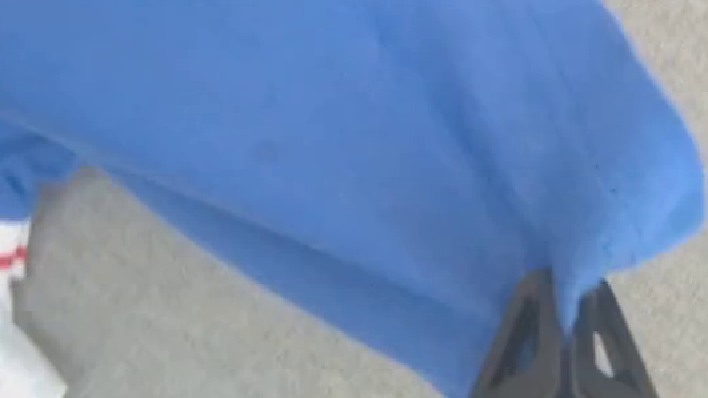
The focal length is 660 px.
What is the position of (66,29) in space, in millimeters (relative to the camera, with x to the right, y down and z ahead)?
(-75, -45, 205)

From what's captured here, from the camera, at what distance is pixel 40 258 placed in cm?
23.5

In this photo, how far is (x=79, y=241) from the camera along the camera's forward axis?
0.232 m

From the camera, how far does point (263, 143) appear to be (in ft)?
0.614

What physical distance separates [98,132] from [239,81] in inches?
1.51

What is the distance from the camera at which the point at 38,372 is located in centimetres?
23.5

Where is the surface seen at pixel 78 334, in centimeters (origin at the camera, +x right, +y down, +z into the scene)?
(-8.3, 4.3, 23.3)

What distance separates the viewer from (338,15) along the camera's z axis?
0.198 metres

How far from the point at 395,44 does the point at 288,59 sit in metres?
0.030

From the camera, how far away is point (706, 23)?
21.5 centimetres

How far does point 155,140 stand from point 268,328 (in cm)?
6.9

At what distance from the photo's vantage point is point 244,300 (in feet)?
0.738

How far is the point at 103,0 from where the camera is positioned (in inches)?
8.12

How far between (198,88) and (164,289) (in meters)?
0.068

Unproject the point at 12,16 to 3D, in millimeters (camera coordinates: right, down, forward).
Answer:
(-88, -49, 207)

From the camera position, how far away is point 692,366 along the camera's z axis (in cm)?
20.9
